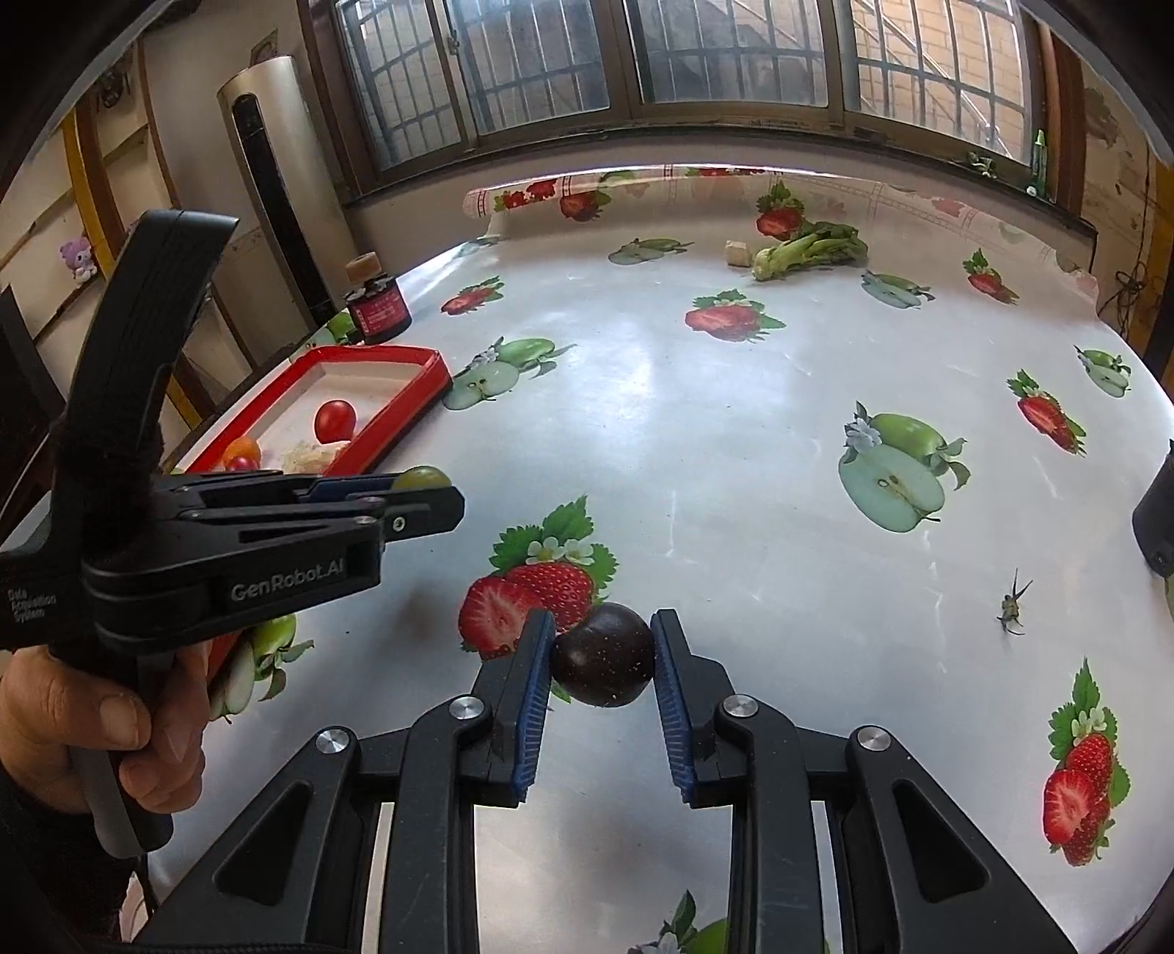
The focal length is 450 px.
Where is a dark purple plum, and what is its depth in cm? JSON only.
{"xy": [603, 654], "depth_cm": 10.9}
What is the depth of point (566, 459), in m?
0.235
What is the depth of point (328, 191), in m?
1.311
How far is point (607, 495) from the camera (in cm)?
21.5
